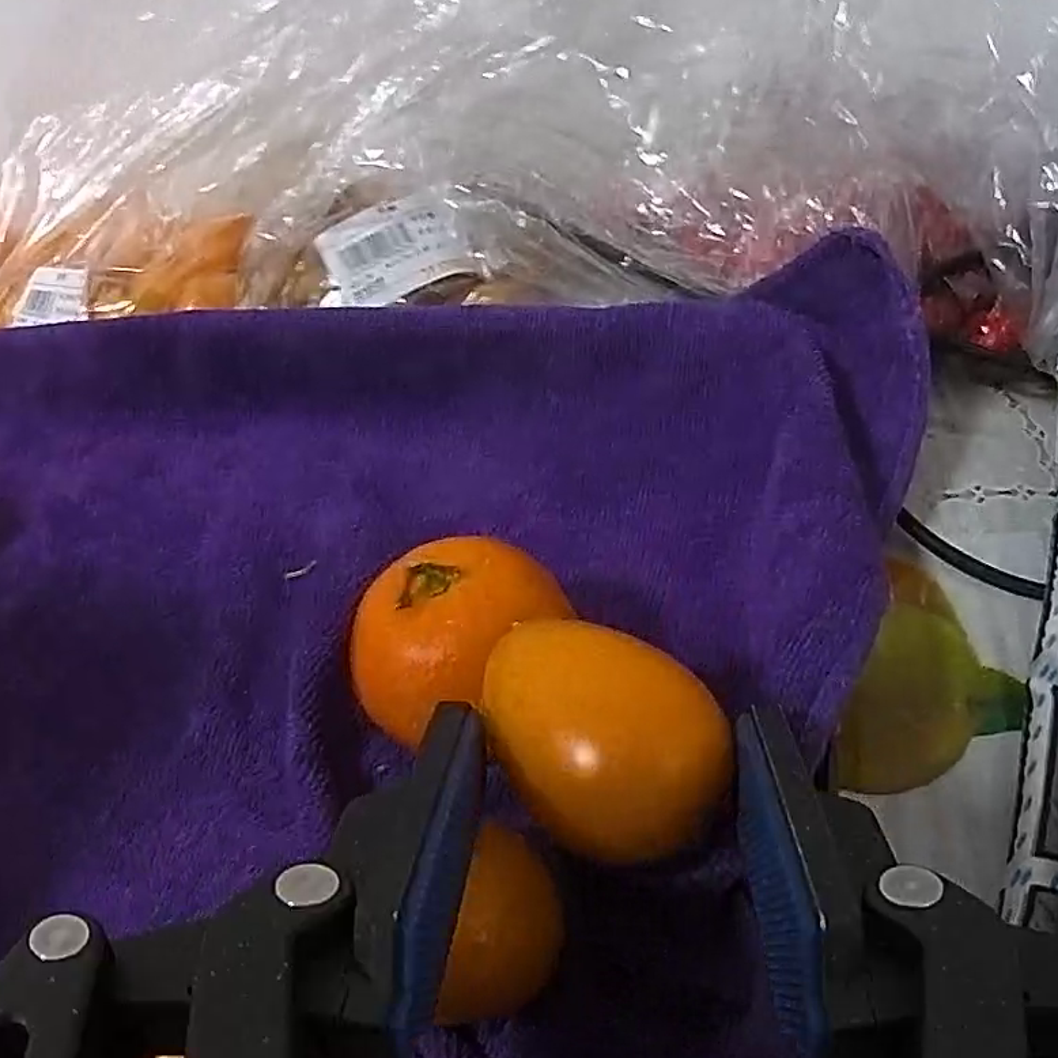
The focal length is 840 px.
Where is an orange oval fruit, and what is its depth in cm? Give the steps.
Position in the image: (609, 740)
Edges: (543, 826), (654, 648)
Span in pixels = √((654 - 543)² + (826 - 648)²) = 210 px
Real span ≈ 3.0 cm
Distance = focal length · real span / span in pixels = 840 · 3.0 / 210 = 12.0 cm
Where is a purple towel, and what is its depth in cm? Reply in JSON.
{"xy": [112, 721], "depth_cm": 16.5}
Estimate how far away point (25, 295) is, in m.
0.287
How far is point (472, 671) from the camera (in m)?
0.139
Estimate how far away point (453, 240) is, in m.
0.252
